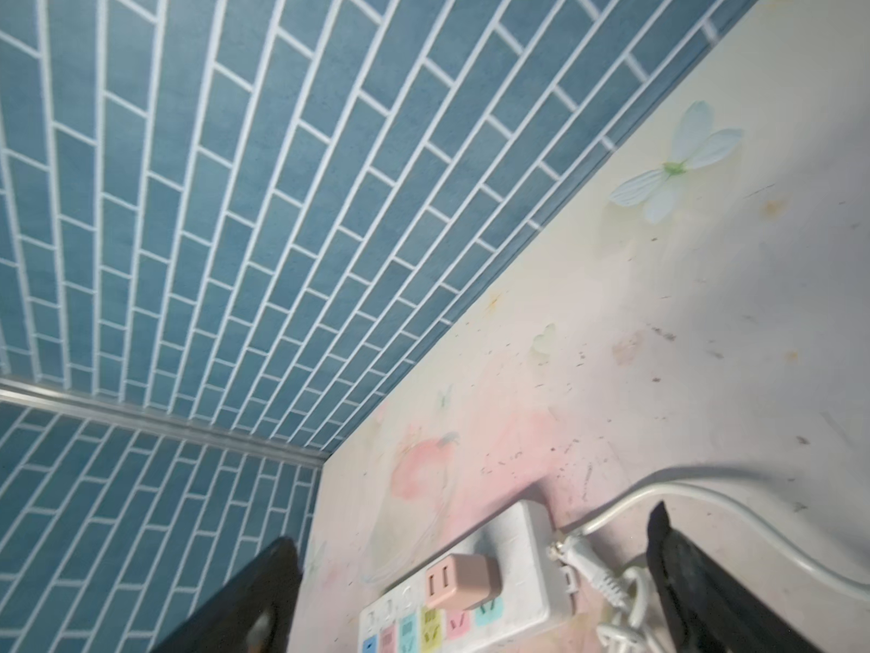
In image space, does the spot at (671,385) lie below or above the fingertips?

above

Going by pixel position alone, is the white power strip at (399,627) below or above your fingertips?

below

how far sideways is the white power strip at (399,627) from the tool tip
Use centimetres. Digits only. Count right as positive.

-7.4

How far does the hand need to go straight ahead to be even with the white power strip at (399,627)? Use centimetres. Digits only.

15.5

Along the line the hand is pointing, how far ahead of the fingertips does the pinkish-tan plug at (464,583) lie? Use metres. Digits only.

0.108

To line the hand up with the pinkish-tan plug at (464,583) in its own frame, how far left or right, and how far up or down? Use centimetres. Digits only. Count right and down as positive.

(-0.4, 18.9)

